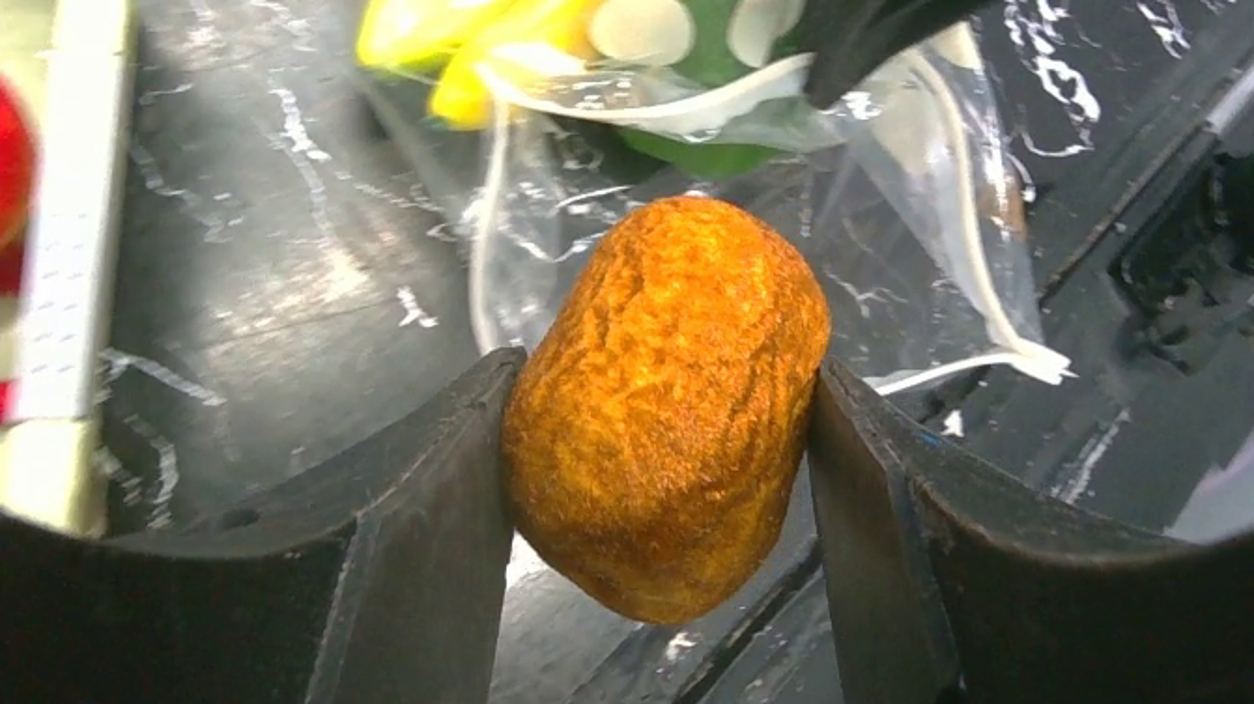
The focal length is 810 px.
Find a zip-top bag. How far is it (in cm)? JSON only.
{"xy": [647, 27], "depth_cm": 22.2}
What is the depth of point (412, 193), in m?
0.275
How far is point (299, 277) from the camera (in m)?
0.256
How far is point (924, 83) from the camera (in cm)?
25.3
